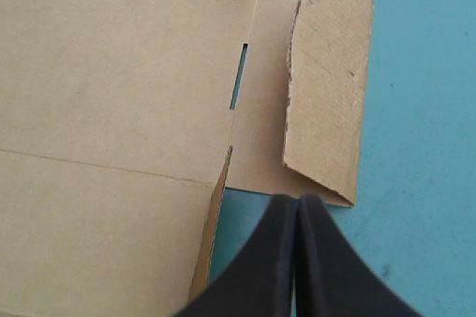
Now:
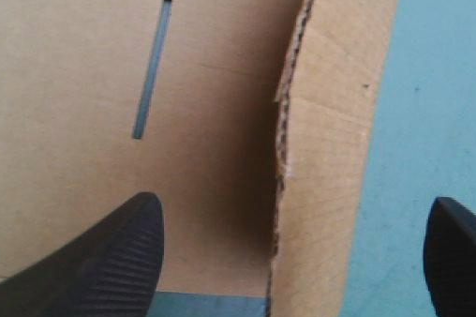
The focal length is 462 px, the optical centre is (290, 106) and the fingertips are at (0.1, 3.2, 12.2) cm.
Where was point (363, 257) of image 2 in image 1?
[368, 183]
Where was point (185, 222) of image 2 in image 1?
[258, 153]
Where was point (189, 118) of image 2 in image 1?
[258, 100]
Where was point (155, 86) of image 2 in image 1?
[240, 85]
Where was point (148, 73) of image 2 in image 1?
[236, 79]
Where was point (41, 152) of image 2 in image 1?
[187, 115]
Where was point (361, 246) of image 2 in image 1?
[365, 176]
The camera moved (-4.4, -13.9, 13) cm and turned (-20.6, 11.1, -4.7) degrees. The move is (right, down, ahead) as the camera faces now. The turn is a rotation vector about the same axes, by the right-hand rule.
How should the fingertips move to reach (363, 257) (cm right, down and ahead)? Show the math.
Match in image 1: (368, 183)
Lens distortion: small
Corrected for the turn = (368, 183) rotated by (20.6, -11.1, 4.7) degrees = (277, 17)
Parallax in y = 17 - 257 = -240 px
Pixels from centre = 17 - 106 = -89 px
Depth = (focal length * move down - pixels from centre * move ahead) / parallax = (462 * (-13.9) - (-89) * 13) / (-240) = (-6421.8 - (-1157)) / (-240) = -5264.8 / (-240) = 21.9 cm
Right of the camera = (x - centre x) * depth / focal length = (363 - 290) * 21.9 / 462 = 3.5 cm
Down from the camera = (y - centre y) * depth / focal length = (257 - 106) * 21.9 / 462 = 7.2 cm
From the fingertips = (right, down, depth) - fingertips = (3.5, 7.2, 21.9) - (0.1, 3.2, 12.2) = (3.4, 4.0, 9.7) cm
If I closed now, would that point be between the fingertips? no
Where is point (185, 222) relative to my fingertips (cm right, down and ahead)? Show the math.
Match in image 1: (258, 153)
Lens distortion: small
Corrected for the turn = (258, 153) rotated by (20.6, -11.1, 4.7) degrees = (165, -25)
Parallax in y = -25 - 222 = -247 px
Pixels from centre = -25 - 106 = -131 px
Depth = (focal length * move down - pixels from centre * move ahead) / parallax = (462 * (-13.9) - (-131) * 13) / (-247) = (-6421.8 - (-1703)) / (-247) = -4718.8 / (-247) = 19.1 cm
Right of the camera = (x - centre x) * depth / focal length = (185 - 290) * 19.1 / 462 = -4.3 cm
Down from the camera = (y - centre y) * depth / focal length = (222 - 106) * 19.1 / 462 = 4.8 cm
From the fingertips = (right, down, depth) - fingertips = (-4.3, 4.8, 19.1) - (0.1, 3.2, 12.2) = (-4.4, 1.6, 6.9) cm
If I closed now, would that point be between the fingertips? no
